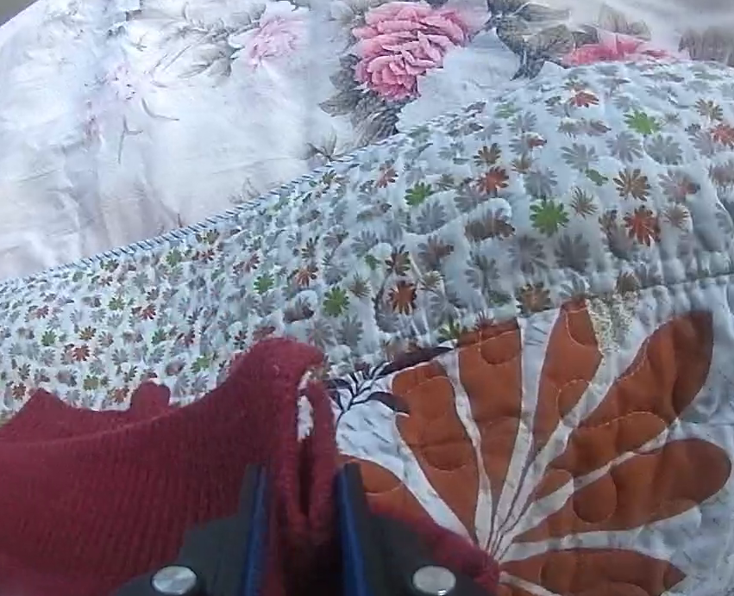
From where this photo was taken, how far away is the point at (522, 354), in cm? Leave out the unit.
17.9

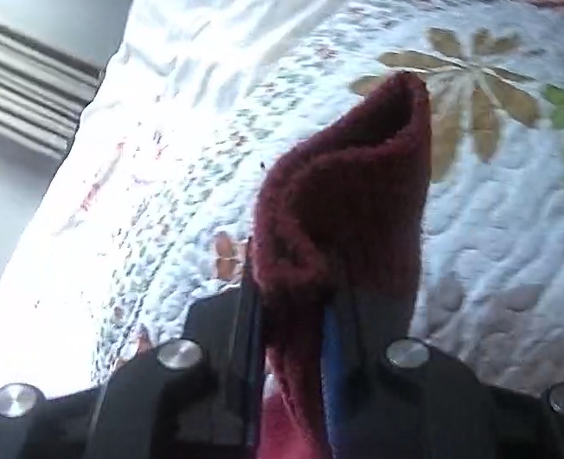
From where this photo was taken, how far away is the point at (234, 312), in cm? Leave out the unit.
9.7

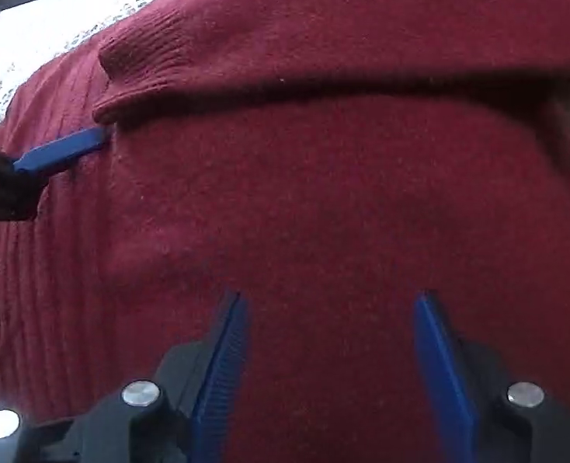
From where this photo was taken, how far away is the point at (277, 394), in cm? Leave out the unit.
18.3

